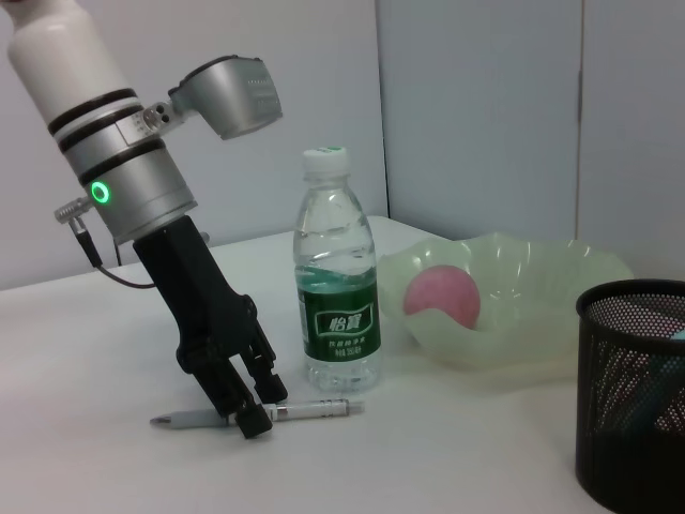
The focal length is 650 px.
Estimate the true distance between the point at 361,45 and the point at 304,95.
A: 11.2cm B: 6.1cm
A
I need to know: is the point at 118,148 nearer the camera than the point at 304,95 is?
A: No B: Yes
B
Would you say the point at 664,259 is behind the point at 136,145, depth-wise, from the camera's view?
A: Yes B: No
A
For this image, determine the depth of the point at 163,225.
A: 21.3cm B: 39.2cm C: 11.6cm
B
Give the depth of the point at 361,45 relative to the camera.
A: 93.7cm B: 43.0cm
A
Estimate depth: the point at 432,146.
A: 42.7cm B: 87.4cm
B
Next, the distance between the point at 432,146 and the point at 163,225.
A: 54.8cm B: 29.2cm
A
